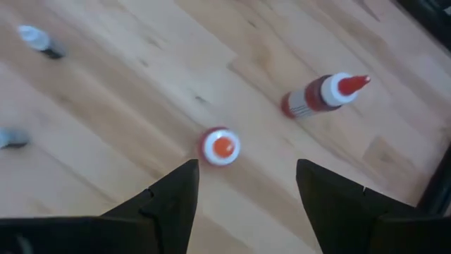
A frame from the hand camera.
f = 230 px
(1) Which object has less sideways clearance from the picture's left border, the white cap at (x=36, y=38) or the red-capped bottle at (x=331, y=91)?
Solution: the white cap
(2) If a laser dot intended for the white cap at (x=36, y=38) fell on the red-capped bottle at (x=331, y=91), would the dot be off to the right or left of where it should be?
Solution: right
